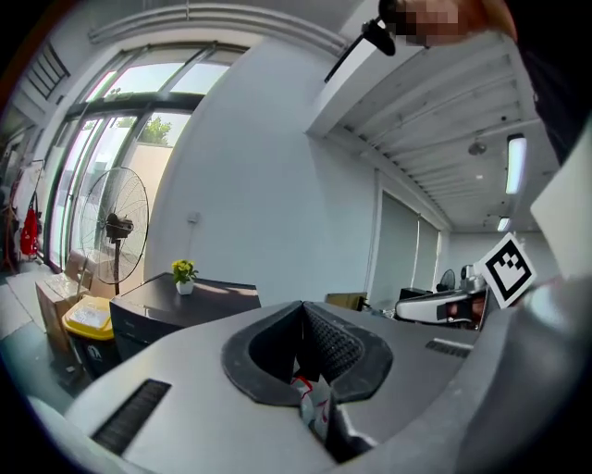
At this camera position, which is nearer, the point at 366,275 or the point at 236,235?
the point at 236,235

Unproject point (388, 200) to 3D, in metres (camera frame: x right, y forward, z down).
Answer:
(1.583, 2.200, -0.635)

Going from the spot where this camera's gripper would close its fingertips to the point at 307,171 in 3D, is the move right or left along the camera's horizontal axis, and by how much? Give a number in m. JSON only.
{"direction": "right", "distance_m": 0.070}

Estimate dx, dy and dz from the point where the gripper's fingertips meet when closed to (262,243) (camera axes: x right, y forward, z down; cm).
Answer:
(-33.3, 106.4, 1.5)

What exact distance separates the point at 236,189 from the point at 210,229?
39.7cm

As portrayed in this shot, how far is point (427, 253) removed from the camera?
2.944 m

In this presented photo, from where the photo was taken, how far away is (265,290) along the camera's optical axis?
1.175 meters

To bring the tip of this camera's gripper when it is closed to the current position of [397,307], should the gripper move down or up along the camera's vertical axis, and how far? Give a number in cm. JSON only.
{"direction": "down", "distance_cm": 4.6}

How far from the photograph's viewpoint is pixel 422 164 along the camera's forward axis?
1.583 m

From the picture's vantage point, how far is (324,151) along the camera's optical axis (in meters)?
1.438

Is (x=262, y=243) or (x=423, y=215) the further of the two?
(x=423, y=215)

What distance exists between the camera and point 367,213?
1.707 m

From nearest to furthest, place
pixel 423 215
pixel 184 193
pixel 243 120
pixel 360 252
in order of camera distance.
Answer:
1. pixel 184 193
2. pixel 243 120
3. pixel 360 252
4. pixel 423 215

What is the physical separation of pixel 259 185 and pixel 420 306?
50.24 inches

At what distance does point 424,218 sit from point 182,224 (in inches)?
177.55

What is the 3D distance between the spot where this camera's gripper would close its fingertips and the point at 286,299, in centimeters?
126.8

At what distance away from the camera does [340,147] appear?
60.62 inches

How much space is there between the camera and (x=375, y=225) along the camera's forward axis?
1739mm

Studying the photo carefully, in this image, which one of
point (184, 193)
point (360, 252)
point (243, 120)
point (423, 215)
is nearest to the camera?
point (184, 193)

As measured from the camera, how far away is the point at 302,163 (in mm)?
1330

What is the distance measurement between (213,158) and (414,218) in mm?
3753

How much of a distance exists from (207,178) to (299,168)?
2.810 ft

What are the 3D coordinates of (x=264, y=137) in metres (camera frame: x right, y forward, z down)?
(-0.352, 1.176, -0.966)

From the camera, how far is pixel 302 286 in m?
1.311

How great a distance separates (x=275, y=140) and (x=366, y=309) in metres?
2.186

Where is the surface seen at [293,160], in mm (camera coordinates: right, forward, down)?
(-63, 1295, -756)

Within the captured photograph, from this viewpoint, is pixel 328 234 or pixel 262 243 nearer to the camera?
pixel 262 243
